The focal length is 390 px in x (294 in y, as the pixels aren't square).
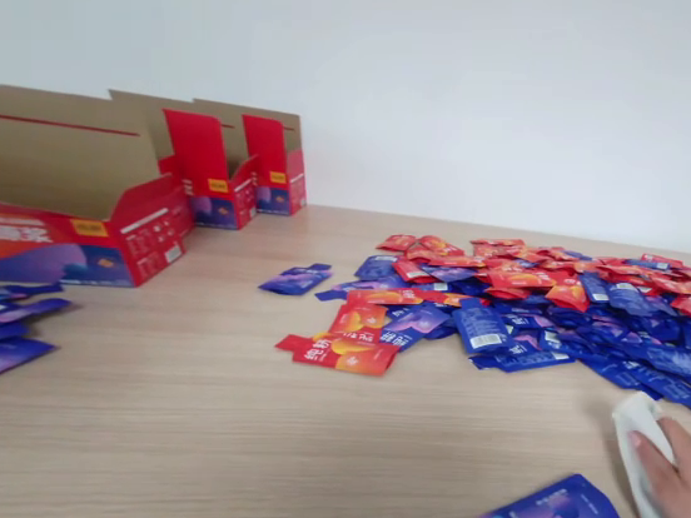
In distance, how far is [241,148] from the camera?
1006 millimetres

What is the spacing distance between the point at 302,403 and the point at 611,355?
1.248 feet

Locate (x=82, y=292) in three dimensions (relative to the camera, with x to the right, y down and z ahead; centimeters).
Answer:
(-31.9, 6.7, 68.8)

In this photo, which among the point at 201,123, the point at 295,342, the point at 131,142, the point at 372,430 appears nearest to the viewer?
the point at 372,430

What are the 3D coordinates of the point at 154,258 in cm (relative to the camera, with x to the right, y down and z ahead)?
(-25.1, 0.7, 71.6)

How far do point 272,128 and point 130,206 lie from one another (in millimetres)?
417

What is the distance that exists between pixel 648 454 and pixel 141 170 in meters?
0.813

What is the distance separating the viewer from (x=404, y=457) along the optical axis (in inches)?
13.04

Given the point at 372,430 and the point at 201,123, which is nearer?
the point at 372,430

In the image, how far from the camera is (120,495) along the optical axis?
0.345 metres

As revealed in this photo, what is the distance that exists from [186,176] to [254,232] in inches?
6.50

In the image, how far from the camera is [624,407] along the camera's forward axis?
279mm

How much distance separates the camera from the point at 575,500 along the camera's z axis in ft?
0.814

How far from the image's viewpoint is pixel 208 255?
0.822 metres

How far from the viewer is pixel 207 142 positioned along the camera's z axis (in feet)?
2.798

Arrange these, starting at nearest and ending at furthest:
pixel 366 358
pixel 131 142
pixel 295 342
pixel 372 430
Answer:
pixel 372 430 < pixel 366 358 < pixel 295 342 < pixel 131 142

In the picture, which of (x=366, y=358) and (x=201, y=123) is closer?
(x=366, y=358)

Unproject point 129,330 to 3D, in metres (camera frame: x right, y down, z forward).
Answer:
(-0.232, 0.117, 0.579)

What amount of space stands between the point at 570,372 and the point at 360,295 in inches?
13.47

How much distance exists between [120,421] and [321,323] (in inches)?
8.73

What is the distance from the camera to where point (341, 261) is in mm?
798

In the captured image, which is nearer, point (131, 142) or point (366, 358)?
point (366, 358)

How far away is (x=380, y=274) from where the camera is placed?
710mm
